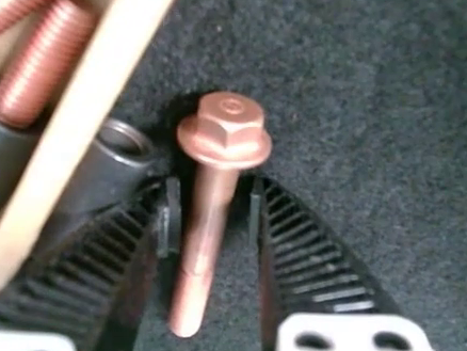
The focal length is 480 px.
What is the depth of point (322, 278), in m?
0.092
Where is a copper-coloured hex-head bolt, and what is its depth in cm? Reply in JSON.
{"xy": [225, 137], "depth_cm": 11.5}
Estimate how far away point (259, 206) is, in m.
0.119
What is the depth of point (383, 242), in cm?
15.2
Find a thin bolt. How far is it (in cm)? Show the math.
Pixel: (51, 51)
Opposite edges: (2, 121), (83, 4)
Apparent size = √((83 - 2)² + (121 - 4)²) = 142 px
True size ≈ 3.3 cm
Distance = focal length · true size / apparent size = 480 · 3.3 / 142 = 11.2 cm
